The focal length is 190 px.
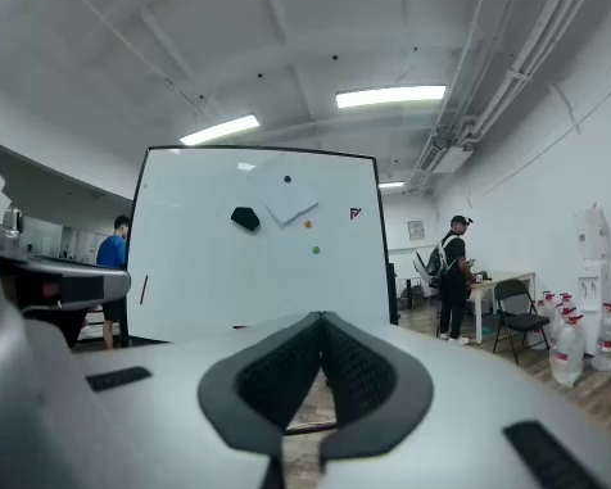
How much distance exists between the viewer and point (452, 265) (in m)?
2.183

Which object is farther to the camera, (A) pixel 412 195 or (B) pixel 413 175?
(A) pixel 412 195

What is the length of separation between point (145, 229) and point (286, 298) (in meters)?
0.698

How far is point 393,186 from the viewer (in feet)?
15.344

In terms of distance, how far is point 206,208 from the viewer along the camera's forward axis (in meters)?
0.797

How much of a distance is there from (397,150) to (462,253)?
2608mm

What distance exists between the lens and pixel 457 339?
2.116 metres

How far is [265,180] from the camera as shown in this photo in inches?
33.57

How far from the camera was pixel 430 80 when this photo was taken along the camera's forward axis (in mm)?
1902

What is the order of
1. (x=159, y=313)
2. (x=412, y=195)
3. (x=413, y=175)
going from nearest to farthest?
(x=159, y=313)
(x=413, y=175)
(x=412, y=195)

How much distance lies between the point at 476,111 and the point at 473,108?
80 mm

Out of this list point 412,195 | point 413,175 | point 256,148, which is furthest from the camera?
point 412,195

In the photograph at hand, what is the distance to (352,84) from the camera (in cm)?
224.8

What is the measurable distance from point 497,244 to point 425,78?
2961 mm

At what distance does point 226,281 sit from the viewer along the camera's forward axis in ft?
2.559

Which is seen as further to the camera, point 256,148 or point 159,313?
point 256,148

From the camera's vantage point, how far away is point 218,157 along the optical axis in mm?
831

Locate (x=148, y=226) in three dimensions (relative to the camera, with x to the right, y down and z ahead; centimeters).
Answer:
(-70.6, -6.0, 74.8)

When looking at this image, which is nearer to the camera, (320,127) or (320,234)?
(320,234)

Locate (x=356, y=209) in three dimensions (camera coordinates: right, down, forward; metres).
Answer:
(0.246, -0.165, 0.906)

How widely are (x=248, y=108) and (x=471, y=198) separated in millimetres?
4708

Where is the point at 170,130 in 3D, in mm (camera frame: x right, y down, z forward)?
(-2745, -2156, 3039)

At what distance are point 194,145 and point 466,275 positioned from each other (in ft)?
10.198
